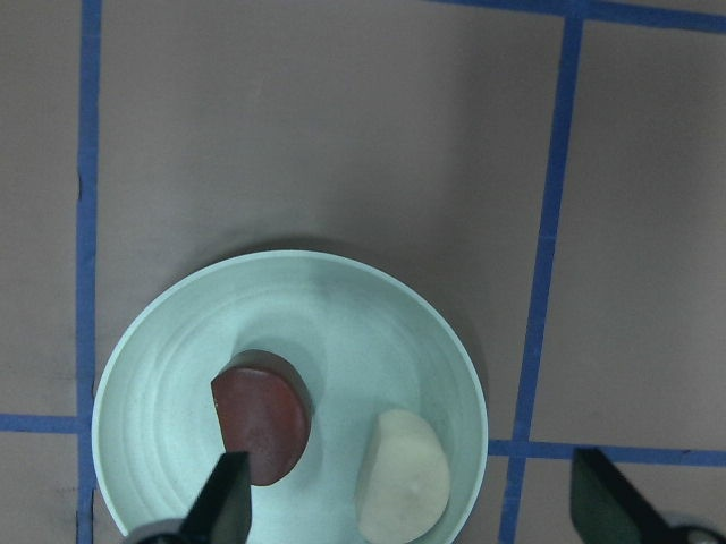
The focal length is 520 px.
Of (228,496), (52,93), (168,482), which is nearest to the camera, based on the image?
(228,496)

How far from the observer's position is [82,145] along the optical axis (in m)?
0.265

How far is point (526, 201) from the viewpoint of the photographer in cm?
27.9

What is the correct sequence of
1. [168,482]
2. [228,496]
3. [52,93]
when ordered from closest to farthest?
1. [228,496]
2. [52,93]
3. [168,482]

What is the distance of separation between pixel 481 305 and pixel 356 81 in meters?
0.135

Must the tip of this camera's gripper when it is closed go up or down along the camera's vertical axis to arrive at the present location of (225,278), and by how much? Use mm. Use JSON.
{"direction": "up", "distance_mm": 55}

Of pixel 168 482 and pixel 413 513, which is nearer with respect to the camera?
pixel 413 513

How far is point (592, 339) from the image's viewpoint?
29.2cm

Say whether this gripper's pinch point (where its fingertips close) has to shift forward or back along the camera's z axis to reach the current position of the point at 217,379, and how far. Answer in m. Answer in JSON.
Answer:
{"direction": "forward", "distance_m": 0.088}

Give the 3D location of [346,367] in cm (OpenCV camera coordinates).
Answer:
(-1.2, 5.3, 28.5)

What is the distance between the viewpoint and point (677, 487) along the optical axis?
1.009 ft

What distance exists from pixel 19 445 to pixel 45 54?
20.8 centimetres

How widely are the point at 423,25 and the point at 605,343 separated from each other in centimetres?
19.7

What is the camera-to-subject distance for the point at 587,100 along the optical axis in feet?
0.894

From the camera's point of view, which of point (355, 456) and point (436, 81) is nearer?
point (436, 81)

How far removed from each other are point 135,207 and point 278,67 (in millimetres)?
103

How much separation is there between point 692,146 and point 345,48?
0.624 feet

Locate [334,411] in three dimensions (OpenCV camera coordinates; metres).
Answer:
(-0.019, 0.078, 0.289)

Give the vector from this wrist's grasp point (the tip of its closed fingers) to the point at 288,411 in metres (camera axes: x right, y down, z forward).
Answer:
(-0.050, 0.009, 0.090)

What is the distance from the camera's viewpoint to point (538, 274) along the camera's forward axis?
0.935 ft

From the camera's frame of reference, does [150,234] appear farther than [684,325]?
No

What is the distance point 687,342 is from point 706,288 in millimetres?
32

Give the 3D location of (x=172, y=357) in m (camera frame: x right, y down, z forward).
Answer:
(-0.103, 0.046, 0.278)

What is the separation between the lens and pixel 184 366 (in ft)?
0.919

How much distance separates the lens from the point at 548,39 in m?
0.267

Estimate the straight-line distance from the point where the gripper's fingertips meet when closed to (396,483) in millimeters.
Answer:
108

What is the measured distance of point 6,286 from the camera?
274 millimetres
